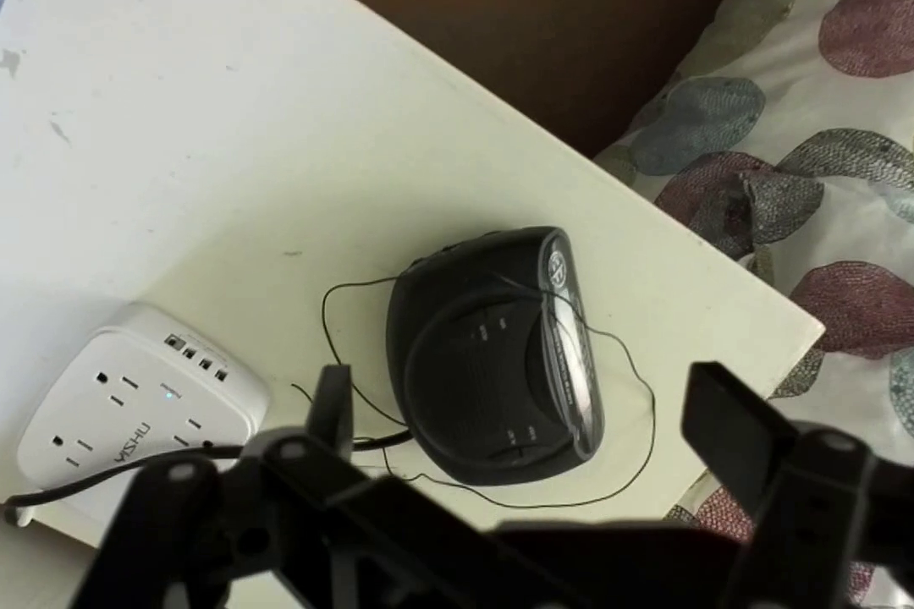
Q: What distance is there between the bed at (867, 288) and the radio at (487, 371)?
[1] 149 millimetres [2] 442 millimetres [3] 256 millimetres
A: 2
Q: How far from the camera would you say the radio is?
[1] 303 millimetres [2] 165 millimetres
A: 1
Q: From the camera, how far is the strip?
[1] 315 millimetres [2] 468 millimetres [3] 695 millimetres
A: 1
Q: From this vantage point, how far off is the bed?
[1] 2451 millimetres [2] 5191 millimetres [3] 1157 millimetres [4] 546 millimetres
A: 4
Q: How wide is the radio from the gripper's point of view?
[1] 333 millimetres [2] 590 millimetres [3] 106 millimetres [4] 188 millimetres
A: 3
